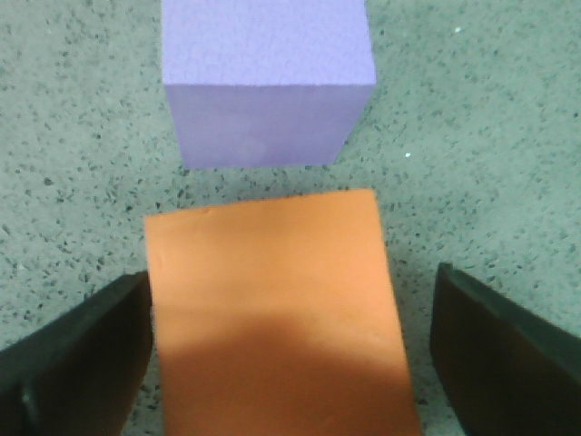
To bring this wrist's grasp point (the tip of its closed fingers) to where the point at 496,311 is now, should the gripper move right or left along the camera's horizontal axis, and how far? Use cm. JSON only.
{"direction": "right", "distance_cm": 4.0}

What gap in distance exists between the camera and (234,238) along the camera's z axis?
10.7 centimetres

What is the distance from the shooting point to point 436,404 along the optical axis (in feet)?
0.518

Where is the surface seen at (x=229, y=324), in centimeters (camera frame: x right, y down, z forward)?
(-1.4, 2.8, 9.9)

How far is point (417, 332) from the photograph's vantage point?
6.48 inches

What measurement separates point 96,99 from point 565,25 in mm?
219

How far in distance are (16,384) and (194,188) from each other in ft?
0.363

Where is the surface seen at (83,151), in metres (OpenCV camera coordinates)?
(-0.078, -0.018, 0.170)

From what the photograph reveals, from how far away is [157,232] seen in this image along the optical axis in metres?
0.105

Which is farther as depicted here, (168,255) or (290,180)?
(290,180)

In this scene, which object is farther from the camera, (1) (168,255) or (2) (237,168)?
(2) (237,168)

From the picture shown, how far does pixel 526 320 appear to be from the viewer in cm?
8.2

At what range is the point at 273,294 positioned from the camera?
10.2 cm

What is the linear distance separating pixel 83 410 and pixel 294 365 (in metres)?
0.042

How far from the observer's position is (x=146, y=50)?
0.187 m

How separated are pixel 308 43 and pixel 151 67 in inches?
3.44

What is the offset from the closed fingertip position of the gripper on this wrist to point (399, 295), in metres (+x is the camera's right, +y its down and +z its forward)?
(0.041, 0.003, 0.052)

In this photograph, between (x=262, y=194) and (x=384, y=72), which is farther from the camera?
(x=384, y=72)

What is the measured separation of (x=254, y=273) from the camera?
104mm

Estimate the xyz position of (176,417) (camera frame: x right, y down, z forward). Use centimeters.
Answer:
(-2.4, 4.5, 9.3)

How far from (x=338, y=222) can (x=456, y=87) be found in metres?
0.123

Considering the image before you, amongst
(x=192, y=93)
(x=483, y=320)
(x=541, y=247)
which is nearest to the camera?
(x=483, y=320)

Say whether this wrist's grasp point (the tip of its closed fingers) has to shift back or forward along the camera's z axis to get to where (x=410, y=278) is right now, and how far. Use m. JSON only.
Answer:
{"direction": "forward", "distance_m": 0.054}

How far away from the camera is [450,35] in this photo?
209mm

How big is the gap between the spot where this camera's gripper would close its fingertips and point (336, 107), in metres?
0.065

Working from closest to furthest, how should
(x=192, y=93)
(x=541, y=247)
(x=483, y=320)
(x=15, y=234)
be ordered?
(x=483, y=320) → (x=192, y=93) → (x=15, y=234) → (x=541, y=247)

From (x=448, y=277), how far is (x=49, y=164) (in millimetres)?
143
